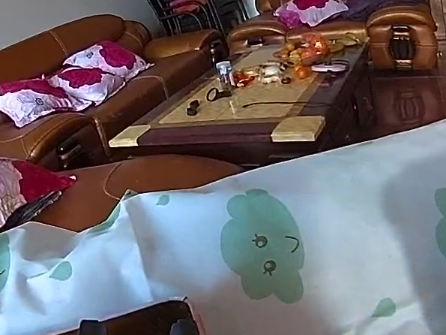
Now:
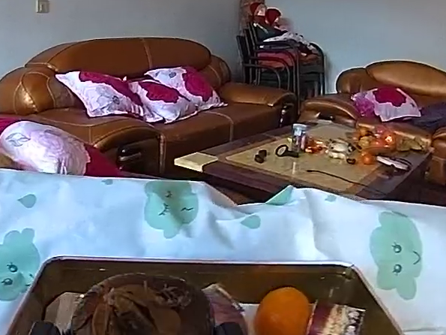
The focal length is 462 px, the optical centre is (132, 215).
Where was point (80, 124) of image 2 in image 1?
[11, 138]
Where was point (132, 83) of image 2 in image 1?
[52, 78]
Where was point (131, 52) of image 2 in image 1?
[43, 49]
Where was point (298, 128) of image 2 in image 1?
[222, 66]
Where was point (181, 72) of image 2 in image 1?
[97, 49]
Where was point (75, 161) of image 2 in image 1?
[6, 183]
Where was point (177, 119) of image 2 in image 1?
[106, 97]
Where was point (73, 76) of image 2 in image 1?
out of view
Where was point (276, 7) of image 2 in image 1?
out of view
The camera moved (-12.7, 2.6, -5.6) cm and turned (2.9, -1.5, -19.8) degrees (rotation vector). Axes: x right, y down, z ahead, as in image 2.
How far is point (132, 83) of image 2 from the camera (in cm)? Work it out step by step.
In image 1: (52, 78)
Lens distortion: too large to triangulate
Depth by eye ≈ 271.1 cm
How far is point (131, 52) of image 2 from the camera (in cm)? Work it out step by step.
In image 1: (43, 49)
Lens distortion: too large to triangulate
Depth by eye ≈ 306.8 cm
